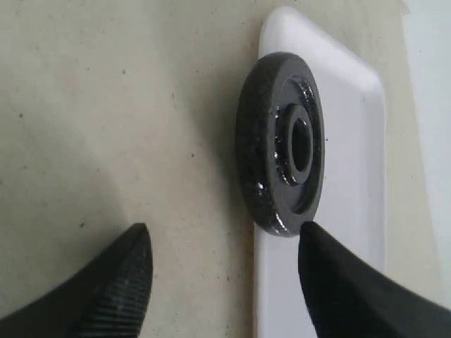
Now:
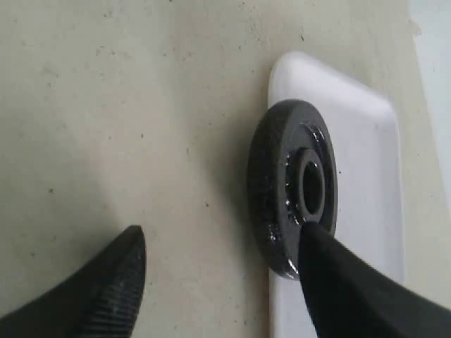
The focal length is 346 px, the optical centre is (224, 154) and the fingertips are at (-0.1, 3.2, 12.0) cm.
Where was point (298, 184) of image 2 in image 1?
[287, 139]
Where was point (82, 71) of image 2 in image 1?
out of view
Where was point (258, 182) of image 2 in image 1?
[247, 131]
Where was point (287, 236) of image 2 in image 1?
[275, 187]
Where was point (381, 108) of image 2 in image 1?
[369, 80]
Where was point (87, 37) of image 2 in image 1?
out of view
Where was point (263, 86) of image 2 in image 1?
[253, 41]
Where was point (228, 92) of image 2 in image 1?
[217, 41]
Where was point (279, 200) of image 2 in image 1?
[268, 149]
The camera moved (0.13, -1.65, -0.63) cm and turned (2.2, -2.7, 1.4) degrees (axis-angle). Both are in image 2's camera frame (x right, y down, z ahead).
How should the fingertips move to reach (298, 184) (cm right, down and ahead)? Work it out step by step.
In image 1: (287, 139)
Lens distortion: small
Corrected for the turn = (287, 139) rotated by (-2.2, 2.7, -1.4) degrees = (304, 150)
Disparity in y = 150 - 184 = -34 px
Pixels from centre = 150 - 154 = -4 px
Depth = (focal length * move down - pixels from centre * move ahead) / disparity = (346 * (-1.65) - (-4) * (-0.63)) / (-34) = (-570.9 - 2.52) / (-34) = -573.42 / (-34) = 16.9 cm
Right of the camera = (x - centre x) * depth / focal length = (298 - 224) * 16.9 / 346 = 3.6 cm
Down from the camera = (y - centre y) * depth / focal length = (184 - 154) * 16.9 / 346 = 1.5 cm
From the fingertips = (right, down, depth) - fingertips = (3.6, 1.5, 16.9) - (-0.1, 3.2, 12.0) = (3.7, -1.7, 4.9) cm
Between the fingers? no
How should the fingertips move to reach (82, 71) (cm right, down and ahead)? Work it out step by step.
In image 1: out of view, so can't triangulate
Estimated depth ~ 12.0 cm
Right of the camera = (x - centre x) * depth / focal length = (82 - 224) * 12.0 / 346 = -4.9 cm
Down from the camera = (y - centre y) * depth / focal length = (71 - 154) * 12.0 / 346 = -2.9 cm
From the fingertips = (right, down, depth) - fingertips = (-4.9, -2.9, 12.0) - (-0.1, 3.2, 12.0) = (-4.8, -6.1, 0.0) cm
Between the fingers? no
